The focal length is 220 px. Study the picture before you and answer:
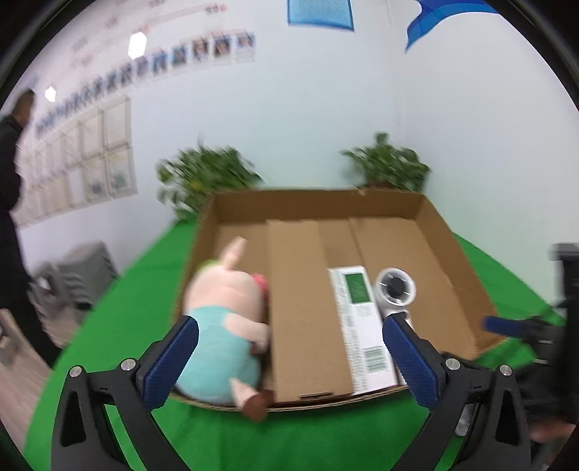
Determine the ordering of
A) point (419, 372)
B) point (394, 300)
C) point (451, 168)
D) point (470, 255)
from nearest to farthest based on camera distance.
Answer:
point (419, 372), point (394, 300), point (470, 255), point (451, 168)

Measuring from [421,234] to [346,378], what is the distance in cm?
38.5

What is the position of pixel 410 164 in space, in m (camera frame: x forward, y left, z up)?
(0.980, -0.628, 0.432)

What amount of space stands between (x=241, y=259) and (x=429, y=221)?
1.344 ft

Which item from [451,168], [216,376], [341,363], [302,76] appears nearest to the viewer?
[216,376]

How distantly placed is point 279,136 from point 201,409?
49.83 inches

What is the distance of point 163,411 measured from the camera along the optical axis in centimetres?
20.4

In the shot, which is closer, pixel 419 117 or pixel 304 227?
pixel 304 227

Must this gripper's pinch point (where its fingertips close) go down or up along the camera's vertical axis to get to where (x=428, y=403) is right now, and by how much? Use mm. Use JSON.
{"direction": "down", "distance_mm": 21}

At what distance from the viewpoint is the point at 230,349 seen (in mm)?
187

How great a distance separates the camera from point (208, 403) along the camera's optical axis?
0.17 metres

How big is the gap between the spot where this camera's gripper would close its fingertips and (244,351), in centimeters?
10.1

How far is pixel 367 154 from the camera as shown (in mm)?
1121

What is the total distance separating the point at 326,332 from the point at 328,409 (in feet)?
0.36

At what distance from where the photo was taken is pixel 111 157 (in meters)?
1.10

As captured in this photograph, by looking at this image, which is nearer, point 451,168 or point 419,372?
point 419,372

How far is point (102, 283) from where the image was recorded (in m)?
1.03

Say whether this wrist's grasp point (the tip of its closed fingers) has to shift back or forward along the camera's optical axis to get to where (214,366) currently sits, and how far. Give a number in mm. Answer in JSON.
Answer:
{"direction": "forward", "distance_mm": 44}

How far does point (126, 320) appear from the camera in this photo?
1.171 feet

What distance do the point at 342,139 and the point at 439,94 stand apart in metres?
0.64

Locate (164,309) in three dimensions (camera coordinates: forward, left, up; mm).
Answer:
(398, 262, -129)

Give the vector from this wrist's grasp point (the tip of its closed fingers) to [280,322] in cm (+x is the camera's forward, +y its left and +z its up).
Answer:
(10.9, 1.0, -5.0)

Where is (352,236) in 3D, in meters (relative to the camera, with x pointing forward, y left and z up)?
(0.438, -0.126, 0.023)

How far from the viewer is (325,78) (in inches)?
39.71

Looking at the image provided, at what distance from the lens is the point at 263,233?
43.8cm

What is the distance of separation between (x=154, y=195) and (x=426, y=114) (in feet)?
5.58

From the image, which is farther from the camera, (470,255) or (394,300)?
(470,255)
